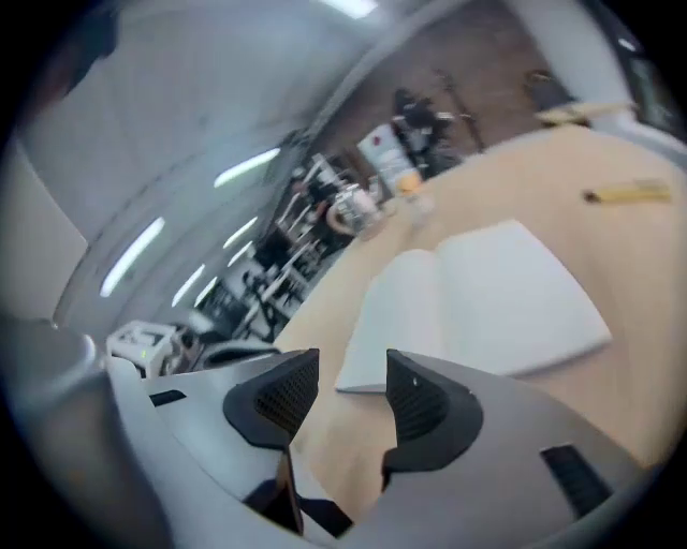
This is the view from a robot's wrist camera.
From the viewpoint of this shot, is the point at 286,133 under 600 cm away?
yes
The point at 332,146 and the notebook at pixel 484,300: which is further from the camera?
point at 332,146
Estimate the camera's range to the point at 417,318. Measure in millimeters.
177
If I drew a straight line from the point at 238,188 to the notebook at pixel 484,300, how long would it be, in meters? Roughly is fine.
4.06
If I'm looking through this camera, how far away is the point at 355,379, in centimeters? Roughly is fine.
18
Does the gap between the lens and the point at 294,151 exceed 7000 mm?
no
